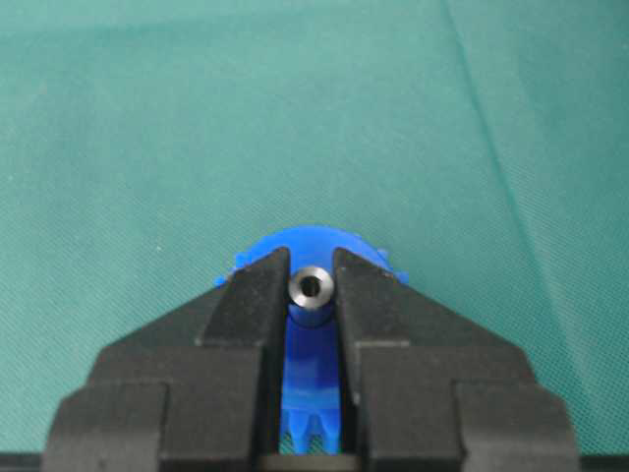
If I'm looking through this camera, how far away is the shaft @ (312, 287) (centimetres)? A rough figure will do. 15 centimetres
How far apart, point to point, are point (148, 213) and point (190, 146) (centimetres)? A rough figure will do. 3 centimetres
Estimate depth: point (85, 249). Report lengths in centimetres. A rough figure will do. 23 centimetres
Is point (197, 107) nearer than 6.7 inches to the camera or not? no
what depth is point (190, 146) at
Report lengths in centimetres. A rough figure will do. 25 centimetres
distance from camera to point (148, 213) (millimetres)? 238 millimetres
